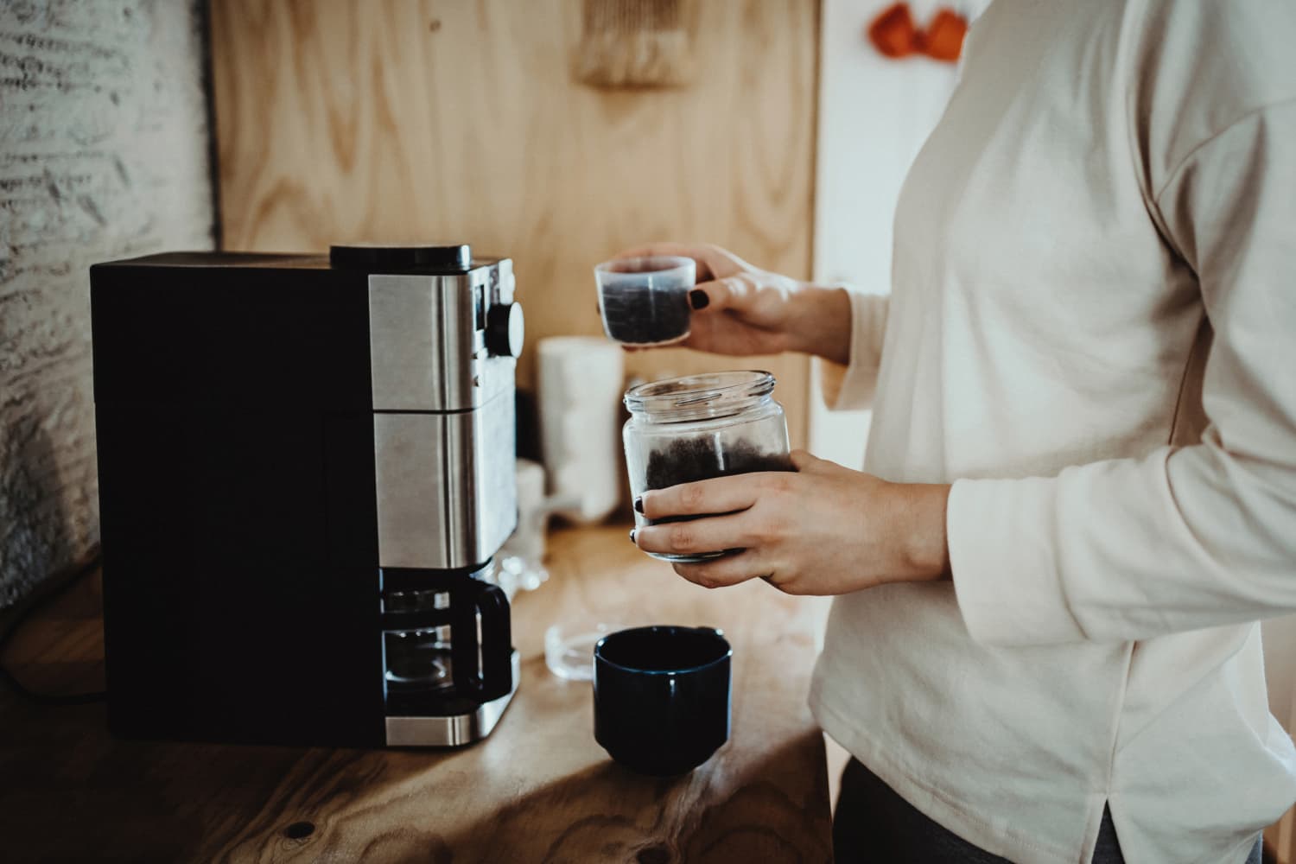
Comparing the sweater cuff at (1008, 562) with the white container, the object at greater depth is the white container.
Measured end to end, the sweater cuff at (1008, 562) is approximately 3.9 inches.
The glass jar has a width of 4.0 inches.
